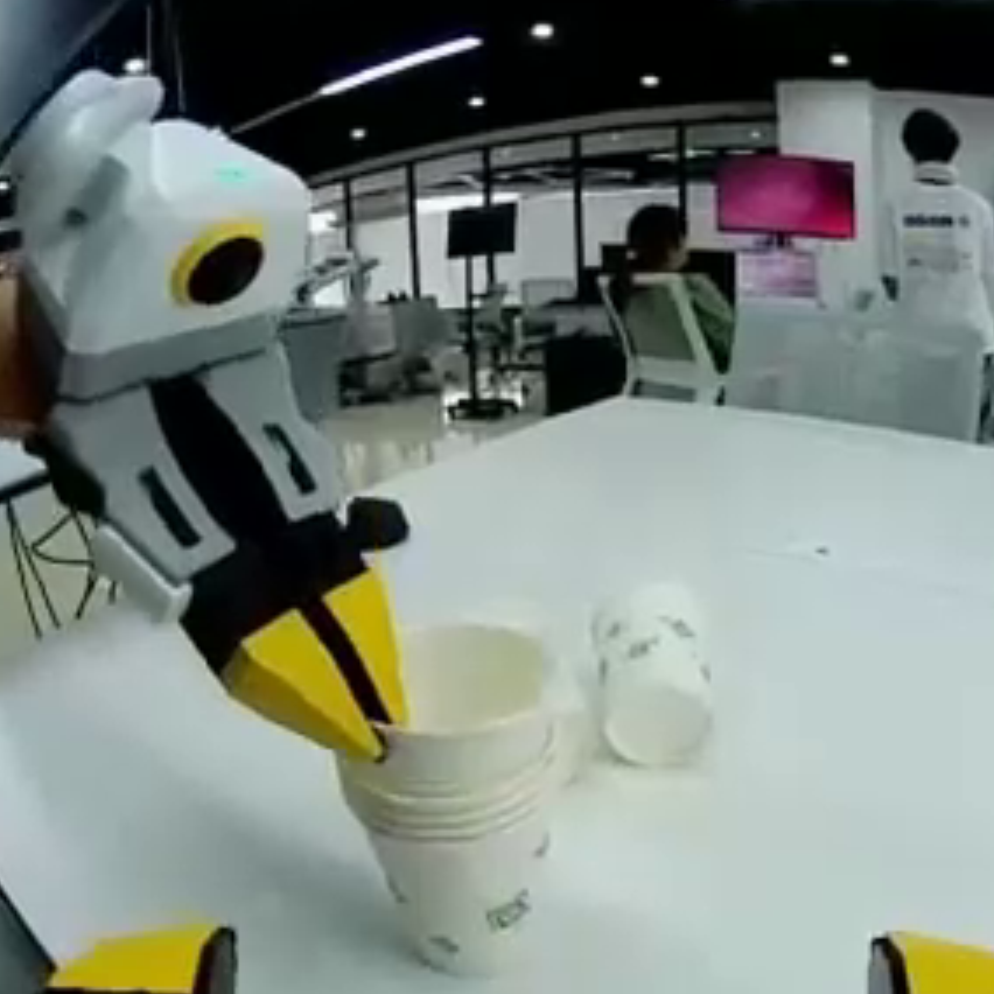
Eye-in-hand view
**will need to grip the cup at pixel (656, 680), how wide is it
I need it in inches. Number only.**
2.1

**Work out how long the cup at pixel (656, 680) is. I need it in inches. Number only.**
3.8

